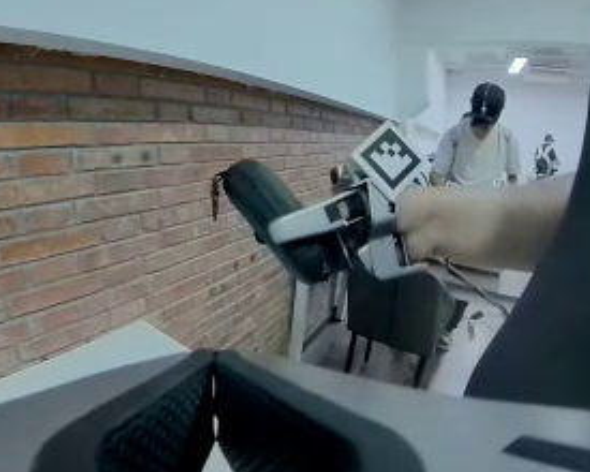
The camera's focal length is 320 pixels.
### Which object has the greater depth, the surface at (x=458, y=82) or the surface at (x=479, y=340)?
The surface at (x=458, y=82)

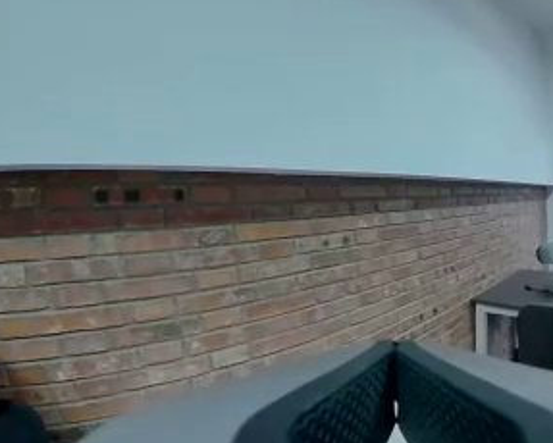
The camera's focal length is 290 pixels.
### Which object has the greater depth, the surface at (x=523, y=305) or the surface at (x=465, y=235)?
The surface at (x=465, y=235)

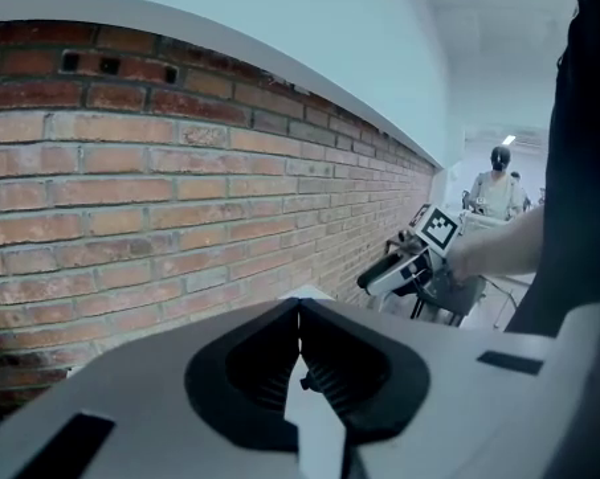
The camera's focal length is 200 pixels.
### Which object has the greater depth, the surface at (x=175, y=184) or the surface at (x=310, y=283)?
The surface at (x=310, y=283)

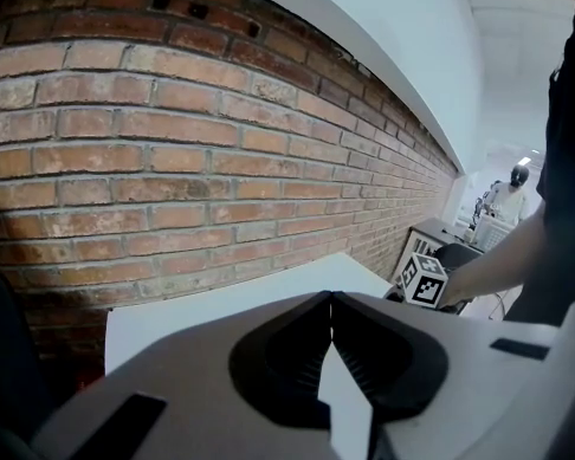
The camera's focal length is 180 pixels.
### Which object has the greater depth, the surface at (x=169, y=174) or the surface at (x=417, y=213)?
The surface at (x=417, y=213)

